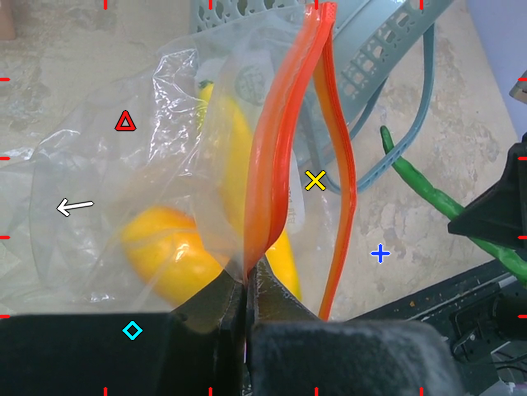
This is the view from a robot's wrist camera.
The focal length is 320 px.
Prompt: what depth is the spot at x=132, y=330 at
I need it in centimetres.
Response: Maybe 3.2 centimeters.

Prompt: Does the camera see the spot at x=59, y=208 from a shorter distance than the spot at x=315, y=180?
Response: yes

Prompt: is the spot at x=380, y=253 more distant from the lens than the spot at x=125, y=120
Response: yes

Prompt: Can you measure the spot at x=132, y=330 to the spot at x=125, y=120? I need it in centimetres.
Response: The distance is about 36.7 centimeters.

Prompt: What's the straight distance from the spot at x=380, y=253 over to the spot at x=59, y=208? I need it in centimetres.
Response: Somewhere around 39.1 centimeters.

